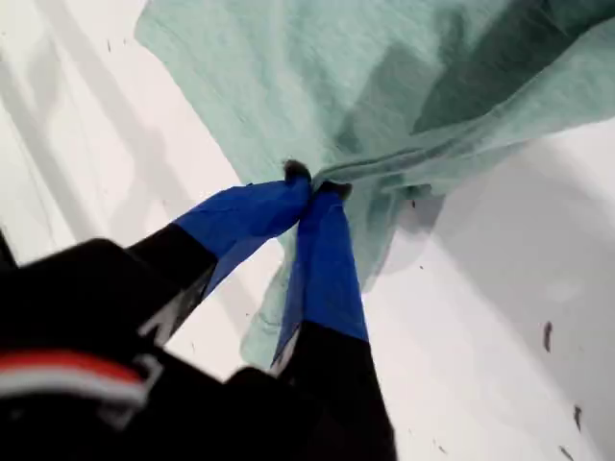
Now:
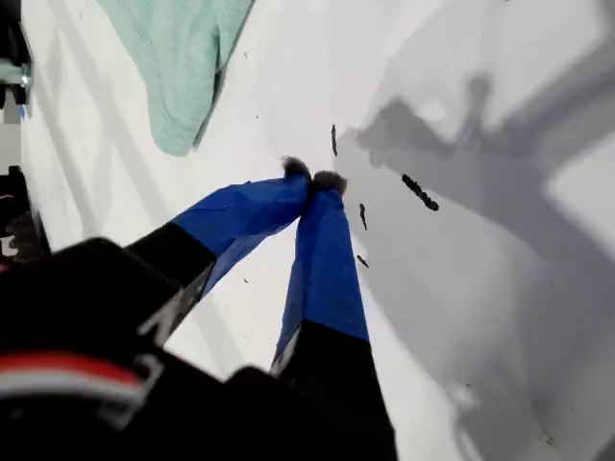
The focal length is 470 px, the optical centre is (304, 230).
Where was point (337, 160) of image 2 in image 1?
[550, 354]
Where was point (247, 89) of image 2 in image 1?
[425, 246]
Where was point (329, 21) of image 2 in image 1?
[570, 238]
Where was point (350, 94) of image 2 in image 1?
[584, 308]
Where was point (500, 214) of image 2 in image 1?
out of view
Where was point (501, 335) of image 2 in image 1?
out of view
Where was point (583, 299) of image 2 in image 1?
out of view
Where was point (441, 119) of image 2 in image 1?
out of view
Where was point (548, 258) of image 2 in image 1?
out of view
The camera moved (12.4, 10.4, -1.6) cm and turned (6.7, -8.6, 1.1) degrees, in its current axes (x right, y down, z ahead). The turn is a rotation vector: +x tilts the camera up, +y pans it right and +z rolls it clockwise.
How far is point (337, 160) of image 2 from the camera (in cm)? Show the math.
In image 1: (550, 354)
Lens distortion: small
Without the rotation = (550, 354) rotated by (-6.7, 8.6, -1.1) degrees = (665, 425)
Disparity in x = 665 - 337 = 328 px
Pixels from centre = 665 - 304 = 361 px
Depth = (focal length × move right - pixels from centre × move ahead) / disparity = (470 × 12.4 - 361 × (-1.6)) / 328 = (5828 - (-577.6)) / 328 = 6405.6 / 328 = 19.5 cm
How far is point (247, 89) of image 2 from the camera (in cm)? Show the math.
In image 1: (425, 246)
Lens distortion: small
Without the rotation = (425, 246) rotated by (-6.7, 8.6, -1.1) degrees = (507, 301)
Disparity in x = 507 - 247 = 260 px
Pixels from centre = 507 - 304 = 203 px
Depth = (focal length × move right - pixels from centre × move ahead) / disparity = (470 × 12.4 - 203 × (-1.6)) / 260 = (5828 - (-324.8)) / 260 = 6152.8 / 260 = 23.7 cm
